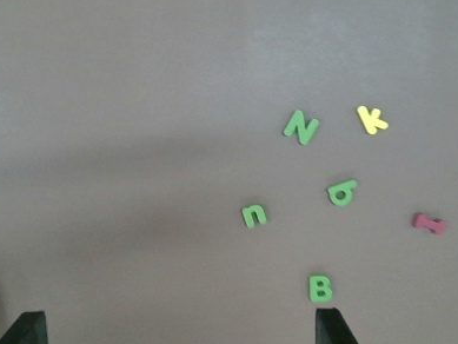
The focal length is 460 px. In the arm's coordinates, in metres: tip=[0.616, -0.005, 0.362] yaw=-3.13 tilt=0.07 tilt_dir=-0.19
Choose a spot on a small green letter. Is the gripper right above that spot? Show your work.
Small green letter: at (254, 213)
Going straight down, the gripper lands at: (221, 170)
Offset right in the picture ~ 0.038 m
Offset up in the picture ~ -0.050 m
Picture right, in the arm's axes = (cos(yaw), sin(yaw)) = (cos(-3.13), sin(-3.13)) = (-1.000, -0.012)
Picture up, in the arm's axes = (-sin(yaw), cos(yaw)) = (0.012, -1.000)
Move = offset right * picture right + offset up * picture up = 0.038 * (-1.000, -0.012) + (-0.050) * (0.012, -1.000) = (-0.039, 0.050) m
Target = tip + move = (0.616, -0.005) + (-0.039, 0.050) = (0.577, 0.045) m
Distance to move = sqrt((-0.039)**2 + 0.050**2) = 0.063 m
Lined up (within 0.02 m)? 0.063 >= 0.02, so no
